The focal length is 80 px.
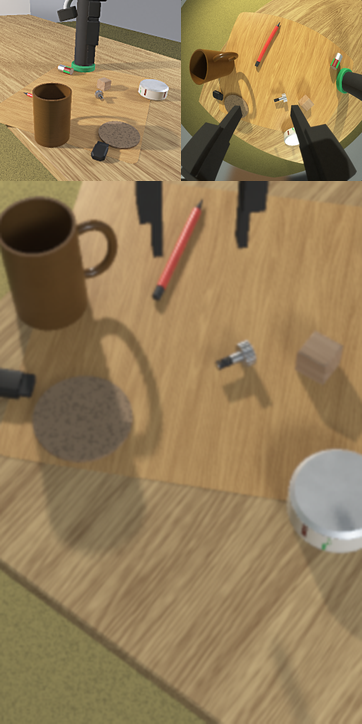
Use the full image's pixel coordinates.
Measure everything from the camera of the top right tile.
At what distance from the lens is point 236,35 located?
0.574 feet

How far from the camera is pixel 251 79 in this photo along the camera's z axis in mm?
216

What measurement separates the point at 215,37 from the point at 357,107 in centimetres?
167.8

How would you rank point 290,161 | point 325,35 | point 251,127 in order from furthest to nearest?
point 290,161 > point 251,127 > point 325,35

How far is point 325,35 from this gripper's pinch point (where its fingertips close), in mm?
265

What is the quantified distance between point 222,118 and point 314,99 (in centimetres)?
35.6

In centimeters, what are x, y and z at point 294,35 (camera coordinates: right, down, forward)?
(6.0, -14.9, 17.1)

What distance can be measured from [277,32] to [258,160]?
284.1 cm

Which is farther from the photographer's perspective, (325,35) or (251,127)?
(251,127)

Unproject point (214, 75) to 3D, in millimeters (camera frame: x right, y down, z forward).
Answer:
(-118, -31, 132)

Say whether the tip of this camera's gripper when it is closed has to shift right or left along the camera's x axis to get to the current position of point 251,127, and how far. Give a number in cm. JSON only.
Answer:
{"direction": "left", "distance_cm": 6.7}

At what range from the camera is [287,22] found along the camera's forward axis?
0.159m

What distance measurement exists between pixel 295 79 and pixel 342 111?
0.925 feet

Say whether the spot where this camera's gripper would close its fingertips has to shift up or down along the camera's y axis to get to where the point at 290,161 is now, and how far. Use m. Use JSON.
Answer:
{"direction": "down", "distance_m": 2.273}

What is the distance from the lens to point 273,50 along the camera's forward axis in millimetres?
188

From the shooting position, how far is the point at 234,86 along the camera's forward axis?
22.4 centimetres

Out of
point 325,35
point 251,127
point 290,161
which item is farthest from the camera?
point 290,161

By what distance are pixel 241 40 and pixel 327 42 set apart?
0.834 feet

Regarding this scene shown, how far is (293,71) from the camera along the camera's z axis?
204mm

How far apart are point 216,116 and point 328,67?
459mm

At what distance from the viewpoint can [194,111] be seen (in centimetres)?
129.0

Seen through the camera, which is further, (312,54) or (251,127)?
(251,127)

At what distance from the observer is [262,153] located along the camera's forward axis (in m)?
1.586

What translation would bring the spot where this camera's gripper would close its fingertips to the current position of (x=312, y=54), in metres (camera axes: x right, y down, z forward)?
(0.123, -0.127, 0.088)

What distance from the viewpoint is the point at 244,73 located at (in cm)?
21.0

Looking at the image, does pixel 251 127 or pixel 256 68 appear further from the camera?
pixel 251 127

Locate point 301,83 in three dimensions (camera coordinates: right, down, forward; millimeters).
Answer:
(85, -19, 214)
